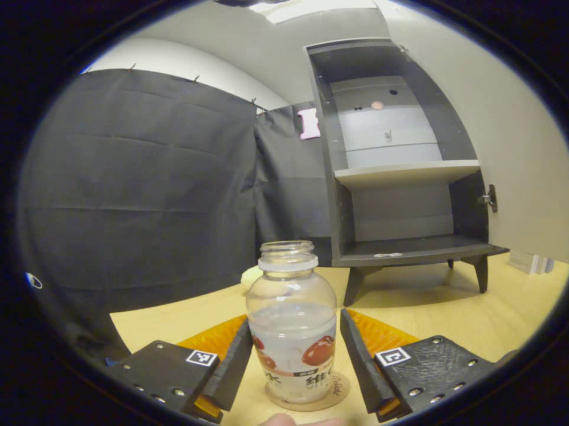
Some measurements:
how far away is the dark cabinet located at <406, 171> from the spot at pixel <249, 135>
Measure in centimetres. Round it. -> 120 centimeters
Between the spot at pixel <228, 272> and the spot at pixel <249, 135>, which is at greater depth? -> the spot at pixel <249, 135>
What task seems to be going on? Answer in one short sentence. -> A gripper seems to be about to grasp a clear plastic bottle.
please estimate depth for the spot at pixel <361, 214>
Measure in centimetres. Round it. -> 62 centimeters
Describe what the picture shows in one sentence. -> A fisheye view shows a two-jawed gripper around an open clear bottle on a light wooden surface, with an open dark cabinet and a black curtain behind it.
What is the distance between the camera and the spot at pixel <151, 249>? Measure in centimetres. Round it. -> 72 centimeters
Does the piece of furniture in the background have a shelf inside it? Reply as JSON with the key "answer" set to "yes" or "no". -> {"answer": "yes"}
